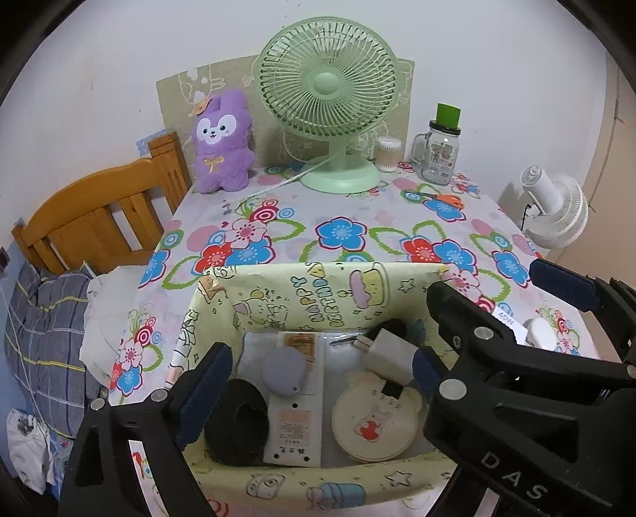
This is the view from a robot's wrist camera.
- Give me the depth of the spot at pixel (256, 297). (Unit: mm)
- 196 mm
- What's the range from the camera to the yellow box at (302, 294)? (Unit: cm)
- 19.1 cm
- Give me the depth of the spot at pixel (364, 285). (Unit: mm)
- 186 mm
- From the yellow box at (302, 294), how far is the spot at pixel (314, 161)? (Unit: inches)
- 15.4 in
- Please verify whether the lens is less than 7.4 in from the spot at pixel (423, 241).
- no
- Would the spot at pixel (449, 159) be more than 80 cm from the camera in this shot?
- no
